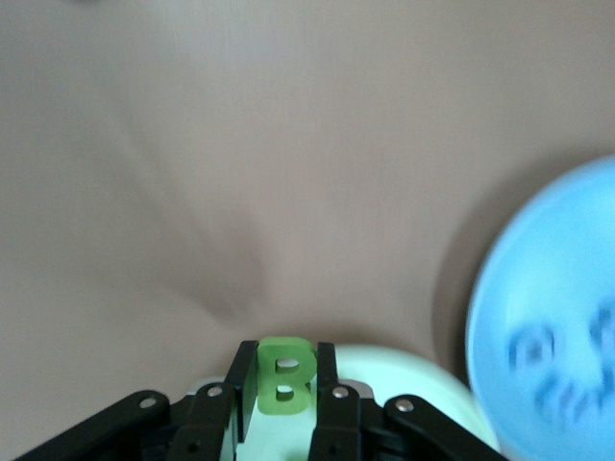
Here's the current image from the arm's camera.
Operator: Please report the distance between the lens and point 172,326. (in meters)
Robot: Point 172,326 sits about 0.206 m away.
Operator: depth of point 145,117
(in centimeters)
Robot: Close to 19.0 cm.
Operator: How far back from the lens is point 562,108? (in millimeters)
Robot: Maybe 215 mm.
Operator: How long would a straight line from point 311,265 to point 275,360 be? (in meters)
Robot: 0.073 m or so.
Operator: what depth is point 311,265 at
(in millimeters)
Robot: Roughly 211 mm.
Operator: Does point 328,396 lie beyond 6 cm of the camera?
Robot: Yep
